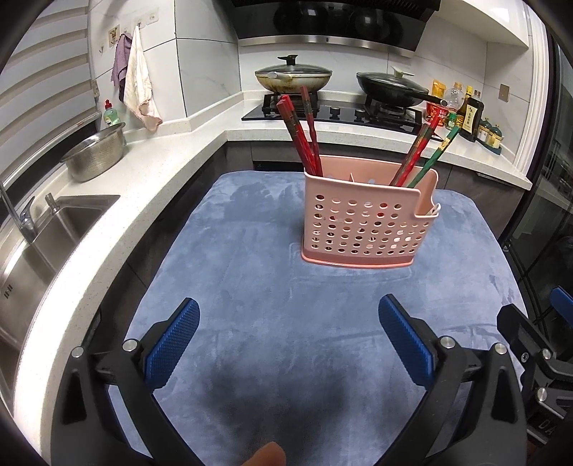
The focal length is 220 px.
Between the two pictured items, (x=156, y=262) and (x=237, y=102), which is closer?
(x=156, y=262)

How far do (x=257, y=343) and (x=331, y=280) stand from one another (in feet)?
0.444

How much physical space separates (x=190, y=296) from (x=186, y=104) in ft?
2.105

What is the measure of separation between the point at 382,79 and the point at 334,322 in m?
0.870

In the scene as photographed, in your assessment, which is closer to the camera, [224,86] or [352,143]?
[352,143]

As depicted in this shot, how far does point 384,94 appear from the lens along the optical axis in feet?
2.208

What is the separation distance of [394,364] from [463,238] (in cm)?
31.0

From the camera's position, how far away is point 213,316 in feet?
0.883

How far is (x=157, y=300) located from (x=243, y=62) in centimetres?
120.5

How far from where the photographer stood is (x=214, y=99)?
0.778 m

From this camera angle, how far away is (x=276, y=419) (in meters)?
0.176

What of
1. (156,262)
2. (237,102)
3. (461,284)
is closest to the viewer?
(461,284)

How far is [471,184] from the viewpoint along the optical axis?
2.010 ft

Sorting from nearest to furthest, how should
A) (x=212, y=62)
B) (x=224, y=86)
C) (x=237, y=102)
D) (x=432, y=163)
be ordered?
(x=432, y=163) → (x=212, y=62) → (x=224, y=86) → (x=237, y=102)

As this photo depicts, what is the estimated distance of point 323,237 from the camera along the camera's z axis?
0.963 ft

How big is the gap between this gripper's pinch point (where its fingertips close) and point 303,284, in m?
0.179

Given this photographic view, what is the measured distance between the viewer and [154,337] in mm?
71

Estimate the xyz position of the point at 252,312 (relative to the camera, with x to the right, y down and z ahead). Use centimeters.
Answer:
(-4.5, 10.4, 27.5)

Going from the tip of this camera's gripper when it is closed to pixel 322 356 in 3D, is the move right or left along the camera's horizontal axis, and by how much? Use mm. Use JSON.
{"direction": "right", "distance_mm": 42}

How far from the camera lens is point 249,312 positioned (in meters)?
0.275

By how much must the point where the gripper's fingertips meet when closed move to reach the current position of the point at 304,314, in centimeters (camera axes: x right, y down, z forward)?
(2.3, 7.1, 14.1)

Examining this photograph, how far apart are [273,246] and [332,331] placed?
0.165 meters

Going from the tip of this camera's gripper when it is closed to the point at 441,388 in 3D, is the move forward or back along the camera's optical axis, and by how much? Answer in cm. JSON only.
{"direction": "back", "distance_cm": 8.9}

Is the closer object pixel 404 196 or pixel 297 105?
pixel 404 196

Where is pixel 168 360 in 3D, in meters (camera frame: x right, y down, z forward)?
(-0.050, 0.054, 0.071)

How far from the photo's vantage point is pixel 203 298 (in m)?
0.288

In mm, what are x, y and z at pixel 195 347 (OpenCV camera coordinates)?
(-117, 146, 237)
